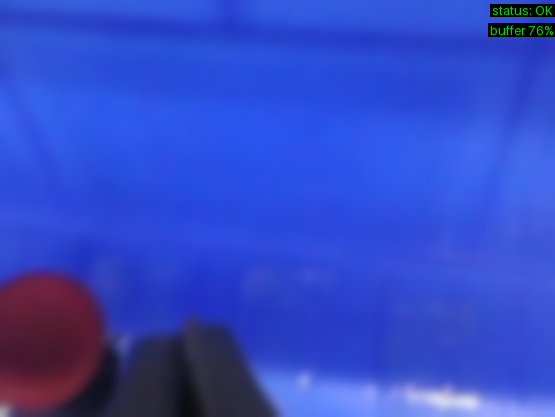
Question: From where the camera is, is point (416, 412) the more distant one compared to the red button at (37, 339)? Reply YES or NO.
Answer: YES

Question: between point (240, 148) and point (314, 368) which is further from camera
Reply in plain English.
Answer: Probably point (314, 368).

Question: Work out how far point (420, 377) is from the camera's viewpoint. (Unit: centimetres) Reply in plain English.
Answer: About 30.3 cm.

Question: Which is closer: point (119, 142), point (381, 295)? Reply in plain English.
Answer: Point (119, 142) is nearer the lens.

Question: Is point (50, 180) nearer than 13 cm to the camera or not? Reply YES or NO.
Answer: NO

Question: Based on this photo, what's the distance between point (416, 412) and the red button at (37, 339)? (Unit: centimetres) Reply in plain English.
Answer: They're about 12.3 cm apart.

